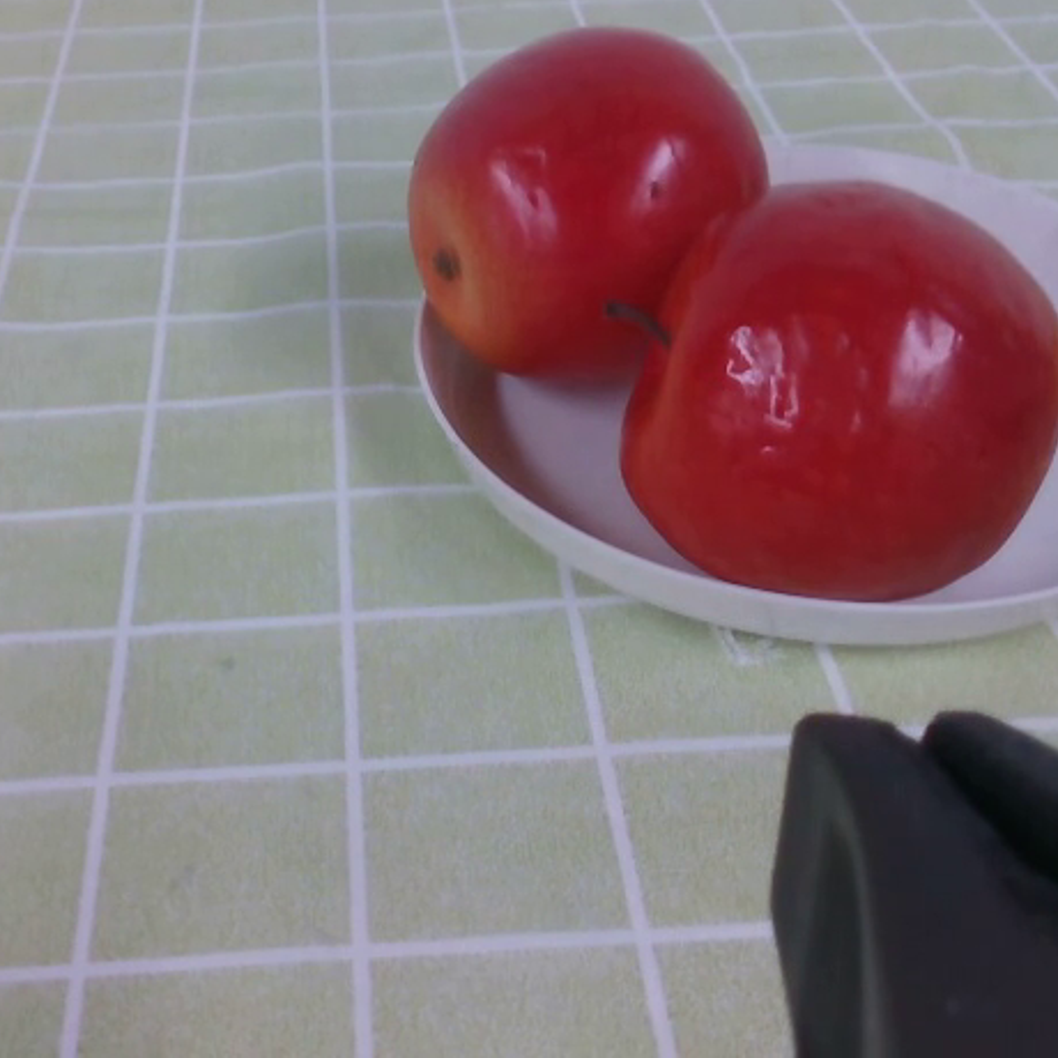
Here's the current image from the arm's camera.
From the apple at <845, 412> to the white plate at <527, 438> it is 0.10 m.
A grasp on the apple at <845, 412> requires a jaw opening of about 0.07 m.
